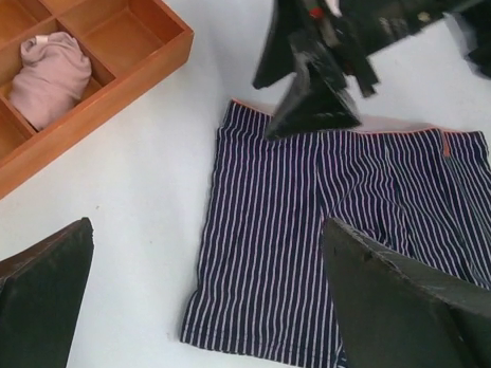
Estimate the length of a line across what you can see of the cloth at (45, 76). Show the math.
Real size ≈ 7.6 cm
Edges: (13, 104), (79, 48)
Size in pixels = √((79 - 13)² + (104 - 48)²) = 87 px
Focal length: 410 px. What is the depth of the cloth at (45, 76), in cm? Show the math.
Depth = focal length · real size / size in pixels = 410 · 7.6 / 87 = 35.8 cm
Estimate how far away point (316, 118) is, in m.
0.32
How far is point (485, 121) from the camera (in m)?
0.48
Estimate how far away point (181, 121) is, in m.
0.41
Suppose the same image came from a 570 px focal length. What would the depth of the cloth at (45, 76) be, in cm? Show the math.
Depth = focal length · real size / size in pixels = 570 · 7.6 / 87 = 49.8 cm
